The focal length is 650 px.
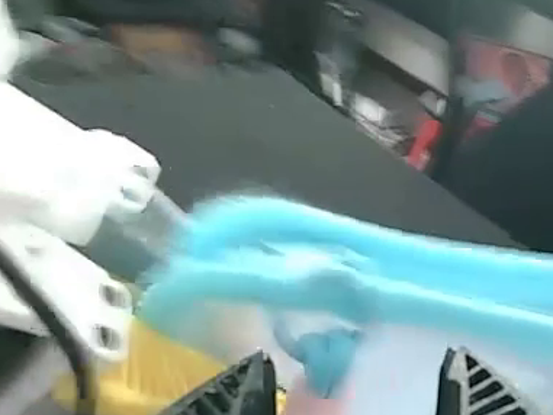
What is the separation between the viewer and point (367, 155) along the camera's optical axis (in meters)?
0.632

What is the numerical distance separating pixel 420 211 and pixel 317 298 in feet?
1.437

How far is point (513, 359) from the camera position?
6.76 inches

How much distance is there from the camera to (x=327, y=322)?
0.151m

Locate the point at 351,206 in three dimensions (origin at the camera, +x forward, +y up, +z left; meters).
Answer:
(0.555, 0.001, -0.064)

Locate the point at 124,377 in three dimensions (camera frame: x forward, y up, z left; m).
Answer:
(0.142, -0.037, 0.032)

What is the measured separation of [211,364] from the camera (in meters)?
0.161

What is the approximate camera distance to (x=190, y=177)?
545 mm

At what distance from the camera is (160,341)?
15.3 centimetres

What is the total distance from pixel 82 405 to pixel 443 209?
19.27 inches

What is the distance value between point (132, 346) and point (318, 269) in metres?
0.044

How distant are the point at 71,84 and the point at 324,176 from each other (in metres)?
0.265

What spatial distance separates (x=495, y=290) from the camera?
170mm

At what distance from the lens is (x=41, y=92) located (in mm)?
635

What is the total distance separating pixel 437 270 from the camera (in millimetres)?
167

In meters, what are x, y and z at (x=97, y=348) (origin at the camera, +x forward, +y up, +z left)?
(0.135, -0.029, 0.036)
